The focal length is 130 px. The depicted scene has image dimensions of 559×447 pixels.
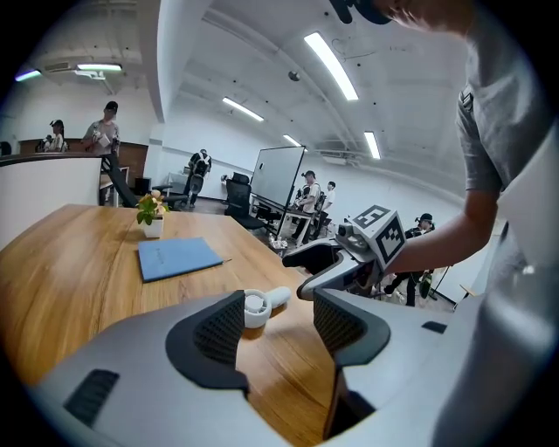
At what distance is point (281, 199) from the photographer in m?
1.914

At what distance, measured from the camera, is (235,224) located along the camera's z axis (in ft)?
2.466

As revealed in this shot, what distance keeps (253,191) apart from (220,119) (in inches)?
129.70

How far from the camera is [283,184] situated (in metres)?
1.904

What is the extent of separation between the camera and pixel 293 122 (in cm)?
371.8

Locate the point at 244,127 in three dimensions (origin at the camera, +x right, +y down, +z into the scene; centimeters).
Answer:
(-121.8, -351.8, 406.2)

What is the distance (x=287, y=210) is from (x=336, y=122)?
3.141 metres

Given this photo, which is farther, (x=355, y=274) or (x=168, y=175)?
(x=168, y=175)

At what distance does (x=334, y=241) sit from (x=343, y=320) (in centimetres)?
19.9

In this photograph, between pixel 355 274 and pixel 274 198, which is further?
pixel 274 198

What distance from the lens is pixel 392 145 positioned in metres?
2.974

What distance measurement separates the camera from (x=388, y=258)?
157mm

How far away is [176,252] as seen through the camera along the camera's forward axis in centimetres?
31.7

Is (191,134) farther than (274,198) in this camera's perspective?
Yes

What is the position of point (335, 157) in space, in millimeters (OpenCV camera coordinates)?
(2083, -2435, 4299)

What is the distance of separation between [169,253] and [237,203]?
187.3cm

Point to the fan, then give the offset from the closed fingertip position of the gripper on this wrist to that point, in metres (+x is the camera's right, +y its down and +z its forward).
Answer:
(255, 305), offset (-0.051, 0.097, 0.110)

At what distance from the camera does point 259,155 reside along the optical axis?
246.7cm
